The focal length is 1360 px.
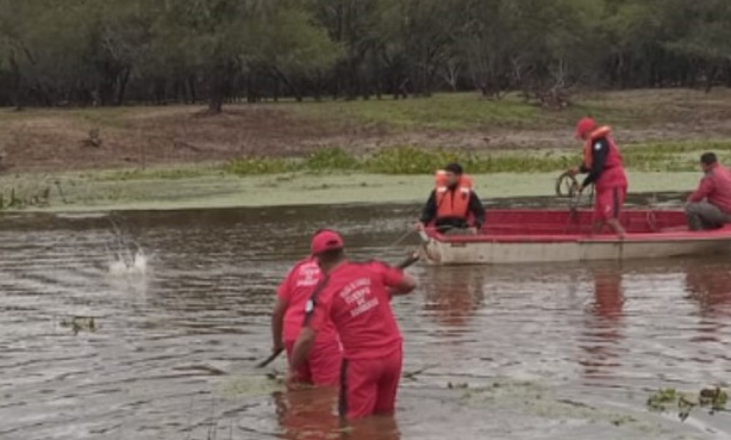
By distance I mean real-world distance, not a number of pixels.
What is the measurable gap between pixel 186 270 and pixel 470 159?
69.4ft

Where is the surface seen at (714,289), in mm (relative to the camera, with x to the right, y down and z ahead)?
(4231, 835, 16604)

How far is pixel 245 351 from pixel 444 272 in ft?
19.1

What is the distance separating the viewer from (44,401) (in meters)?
11.5

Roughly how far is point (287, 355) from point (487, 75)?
60618 millimetres

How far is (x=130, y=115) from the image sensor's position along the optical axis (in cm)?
5509

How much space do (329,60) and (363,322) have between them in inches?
2166

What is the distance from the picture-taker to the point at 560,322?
14483 millimetres

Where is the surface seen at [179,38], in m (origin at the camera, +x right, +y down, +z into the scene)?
(-7.96, -7.73, 57.92)

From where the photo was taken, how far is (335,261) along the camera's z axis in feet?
31.6

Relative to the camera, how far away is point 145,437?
10.3 m

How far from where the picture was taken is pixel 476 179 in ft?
113

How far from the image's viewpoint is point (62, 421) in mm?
10755

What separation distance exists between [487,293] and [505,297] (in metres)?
0.37

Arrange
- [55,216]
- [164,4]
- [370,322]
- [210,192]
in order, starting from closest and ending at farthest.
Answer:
[370,322] → [55,216] → [210,192] → [164,4]

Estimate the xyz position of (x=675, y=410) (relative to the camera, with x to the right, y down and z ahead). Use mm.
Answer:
(2365, 1452, 10472)

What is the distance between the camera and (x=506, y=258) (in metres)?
19.3

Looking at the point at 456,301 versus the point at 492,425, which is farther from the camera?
the point at 456,301

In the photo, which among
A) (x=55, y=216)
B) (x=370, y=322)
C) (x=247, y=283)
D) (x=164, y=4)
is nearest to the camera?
(x=370, y=322)

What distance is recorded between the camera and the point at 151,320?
15488mm

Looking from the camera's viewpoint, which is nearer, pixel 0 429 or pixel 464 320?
pixel 0 429

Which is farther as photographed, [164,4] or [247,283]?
[164,4]

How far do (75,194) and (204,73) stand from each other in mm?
38447
